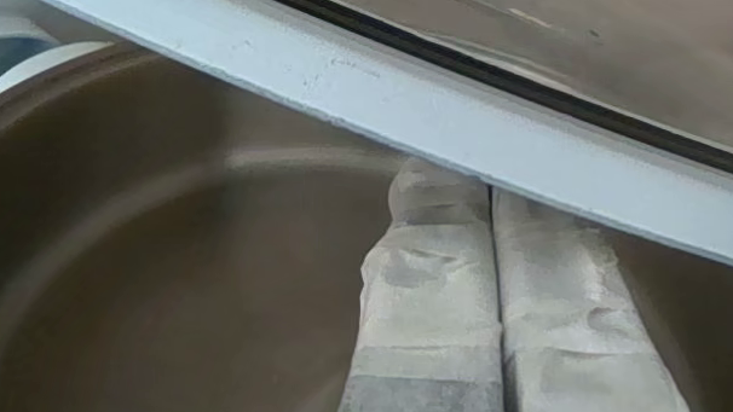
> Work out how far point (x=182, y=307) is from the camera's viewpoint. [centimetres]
About 36.8cm.
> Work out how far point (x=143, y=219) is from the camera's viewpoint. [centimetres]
About 38.8cm.
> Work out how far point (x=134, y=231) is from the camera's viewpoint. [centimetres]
About 38.3cm.
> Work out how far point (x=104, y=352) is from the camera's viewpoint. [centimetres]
About 34.0cm.
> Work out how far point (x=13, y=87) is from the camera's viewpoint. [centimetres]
About 33.4cm.
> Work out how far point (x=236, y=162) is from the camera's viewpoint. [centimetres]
About 41.7cm.
